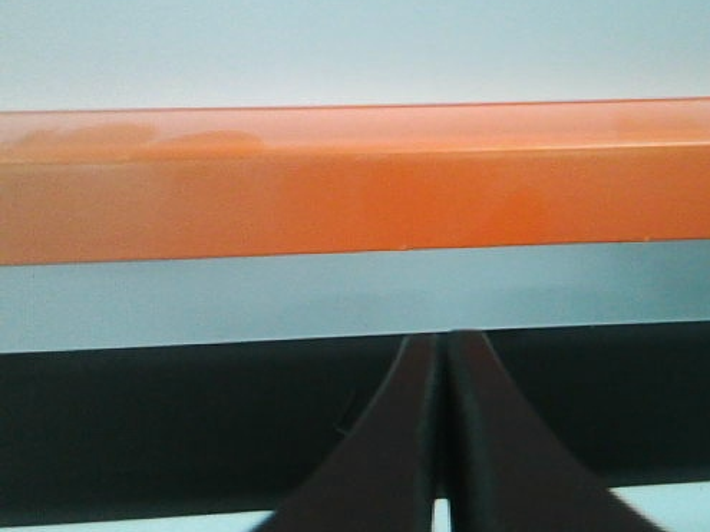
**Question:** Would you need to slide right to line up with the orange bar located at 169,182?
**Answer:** No.

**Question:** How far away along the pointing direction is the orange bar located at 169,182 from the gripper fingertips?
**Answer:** 2.3 centimetres.

